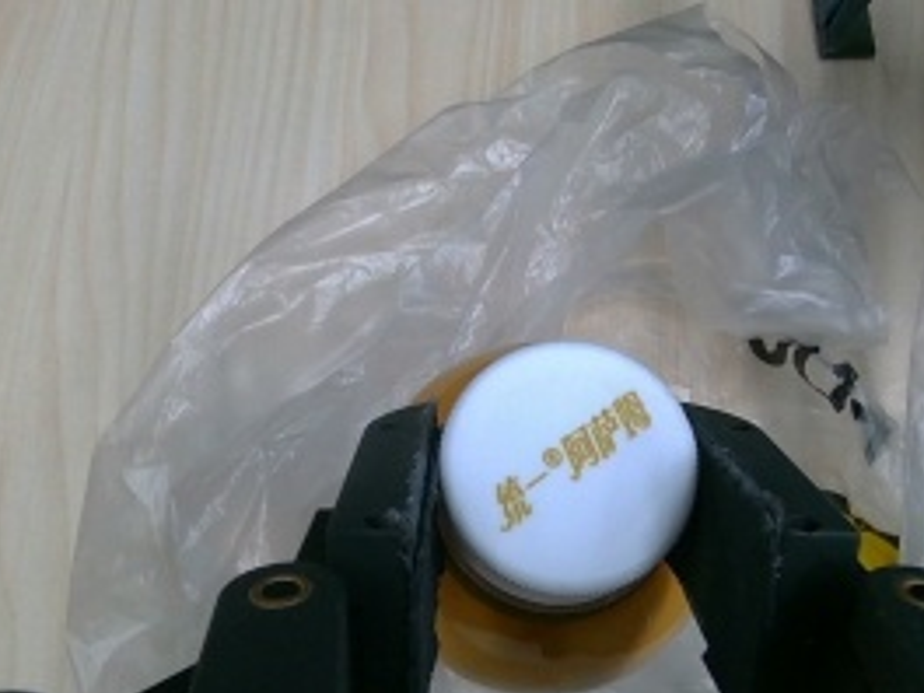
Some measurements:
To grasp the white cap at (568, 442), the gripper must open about 0.03 m.
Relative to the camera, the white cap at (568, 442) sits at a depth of 0.09 m.
